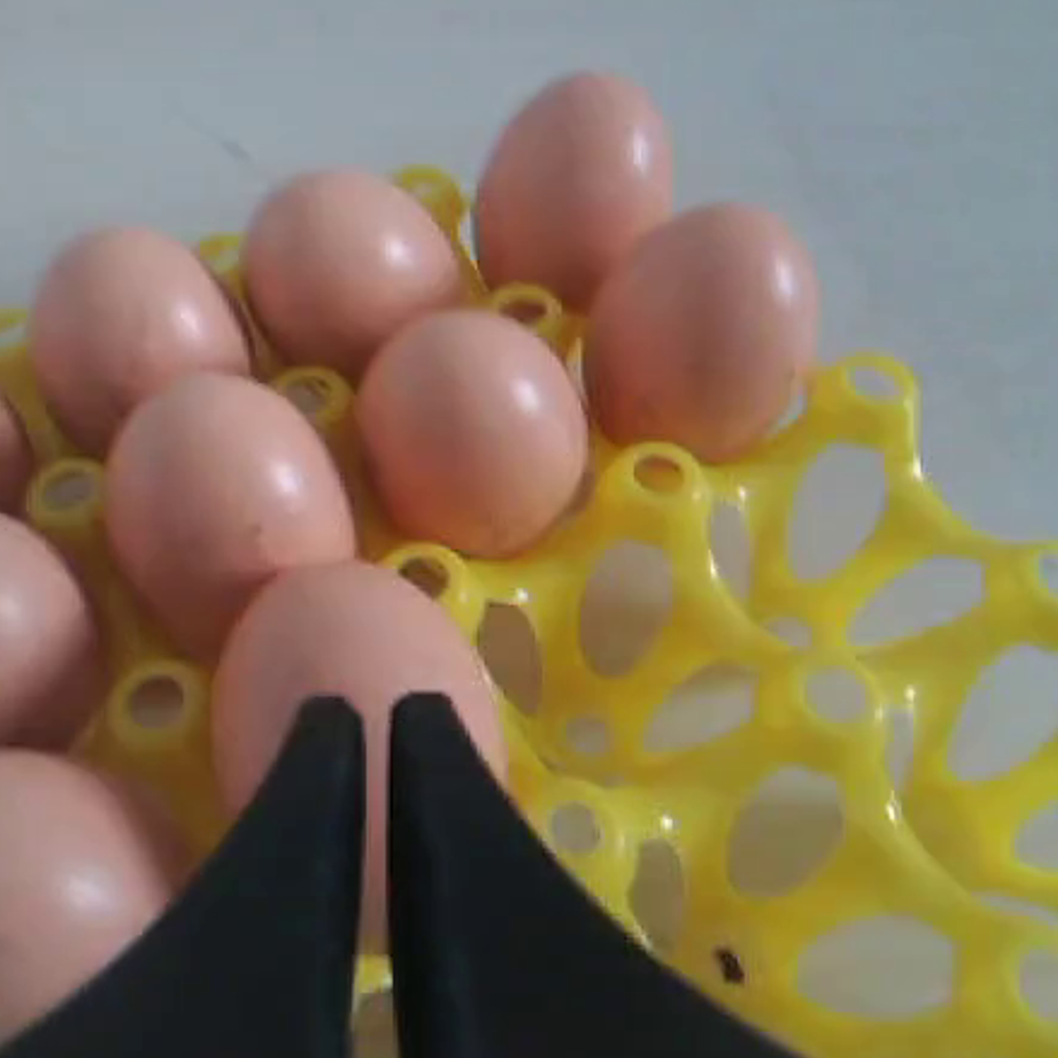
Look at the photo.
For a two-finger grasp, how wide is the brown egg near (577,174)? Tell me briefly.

Probably around 5 cm.

